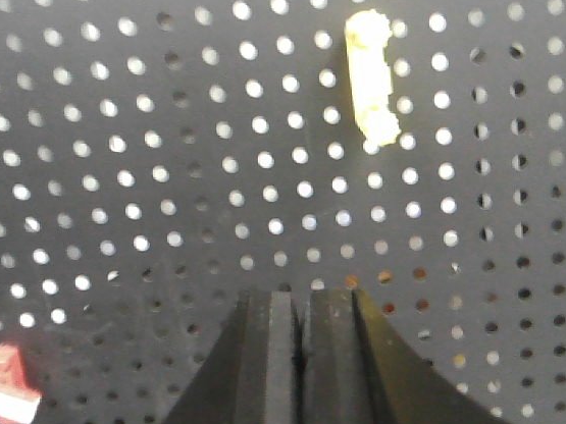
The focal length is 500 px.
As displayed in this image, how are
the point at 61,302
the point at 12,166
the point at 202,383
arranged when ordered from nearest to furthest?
the point at 202,383 < the point at 12,166 < the point at 61,302

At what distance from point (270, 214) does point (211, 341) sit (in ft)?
0.238

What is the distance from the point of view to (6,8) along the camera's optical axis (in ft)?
0.694

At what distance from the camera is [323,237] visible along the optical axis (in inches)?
9.21

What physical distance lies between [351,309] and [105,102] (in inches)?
6.38

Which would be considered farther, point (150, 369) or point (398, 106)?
point (150, 369)

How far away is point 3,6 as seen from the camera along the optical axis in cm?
21.1

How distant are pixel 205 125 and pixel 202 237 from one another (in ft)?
0.172

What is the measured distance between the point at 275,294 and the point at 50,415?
8.44 inches

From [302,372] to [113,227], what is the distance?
0.556 ft

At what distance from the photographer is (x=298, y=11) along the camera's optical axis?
20.6 cm

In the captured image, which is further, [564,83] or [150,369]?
[150,369]

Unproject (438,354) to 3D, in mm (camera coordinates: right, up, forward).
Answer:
(76, -70, 250)

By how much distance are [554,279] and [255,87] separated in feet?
0.539

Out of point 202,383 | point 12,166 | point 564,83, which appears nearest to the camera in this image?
point 202,383

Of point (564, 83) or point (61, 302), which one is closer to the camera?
point (564, 83)

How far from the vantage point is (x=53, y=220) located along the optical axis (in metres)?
0.238

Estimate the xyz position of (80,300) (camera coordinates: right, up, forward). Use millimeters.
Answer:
(-97, -42, 250)

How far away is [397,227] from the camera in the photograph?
9.09 inches

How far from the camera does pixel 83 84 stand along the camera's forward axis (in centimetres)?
21.9

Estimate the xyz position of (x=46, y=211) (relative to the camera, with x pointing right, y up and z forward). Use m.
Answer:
(-0.108, 0.000, 0.236)

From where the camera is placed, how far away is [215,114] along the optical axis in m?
0.220

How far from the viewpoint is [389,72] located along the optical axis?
0.211 metres
